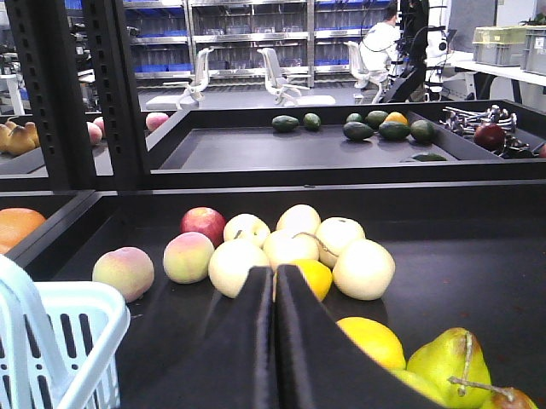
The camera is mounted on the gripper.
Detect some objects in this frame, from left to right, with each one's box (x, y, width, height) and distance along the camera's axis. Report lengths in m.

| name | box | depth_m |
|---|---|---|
| white plastic basket | [0, 255, 130, 154] | 0.373 |
| pink peach | [92, 247, 62, 55] | 0.573 |
| pink peach | [163, 232, 51, 52] | 0.607 |
| red apple | [180, 207, 46, 41] | 0.692 |
| green avocado | [271, 115, 28, 18] | 1.441 |
| green avocado | [303, 112, 19, 19] | 1.458 |
| yellow lemon | [337, 317, 69, 52] | 0.424 |
| green avocado | [343, 121, 32, 20] | 1.309 |
| green avocado | [365, 110, 23, 20] | 1.425 |
| green avocado | [379, 121, 31, 20] | 1.308 |
| orange fruit | [384, 112, 25, 13] | 1.351 |
| green pear | [407, 327, 84, 82] | 0.382 |
| green avocado | [410, 119, 26, 24] | 1.256 |
| red apple | [473, 123, 33, 28] | 1.141 |

